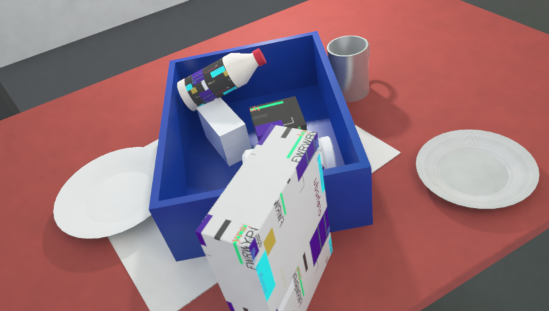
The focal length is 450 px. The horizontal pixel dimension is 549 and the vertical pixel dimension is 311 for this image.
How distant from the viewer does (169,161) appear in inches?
27.52

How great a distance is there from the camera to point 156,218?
0.607 meters

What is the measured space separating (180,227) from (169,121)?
0.207m

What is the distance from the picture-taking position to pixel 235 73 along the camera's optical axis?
2.644 feet

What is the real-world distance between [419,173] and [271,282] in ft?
1.153

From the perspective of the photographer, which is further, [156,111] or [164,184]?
[156,111]

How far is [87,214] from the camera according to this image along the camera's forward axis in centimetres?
77.5

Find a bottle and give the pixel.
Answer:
(219, 78)

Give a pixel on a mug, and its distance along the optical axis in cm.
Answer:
(350, 65), 84.4 cm

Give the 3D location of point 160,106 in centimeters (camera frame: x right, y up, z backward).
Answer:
(-25.6, 10.9, -100.2)

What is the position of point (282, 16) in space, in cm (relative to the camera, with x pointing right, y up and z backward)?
(2.2, 38.4, -123.9)

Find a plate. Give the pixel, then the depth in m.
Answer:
[107,194], 0.805 m

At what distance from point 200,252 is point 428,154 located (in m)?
0.398

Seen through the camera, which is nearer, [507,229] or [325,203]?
[325,203]

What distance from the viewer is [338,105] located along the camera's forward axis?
0.700 meters

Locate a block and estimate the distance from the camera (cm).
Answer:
(224, 130), 77.2 cm

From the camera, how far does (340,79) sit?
0.870 m

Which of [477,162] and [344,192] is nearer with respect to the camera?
[344,192]

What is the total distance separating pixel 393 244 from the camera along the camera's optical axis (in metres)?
0.637

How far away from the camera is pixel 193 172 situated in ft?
2.669

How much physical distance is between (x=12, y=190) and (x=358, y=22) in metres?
0.872
